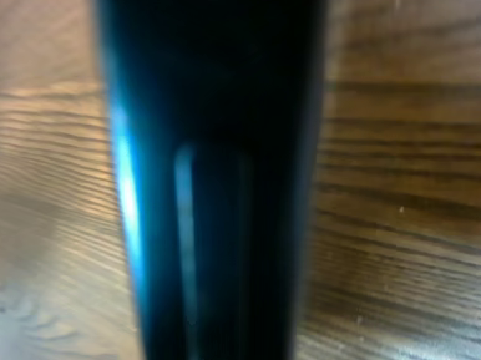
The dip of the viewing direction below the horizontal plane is 49°.
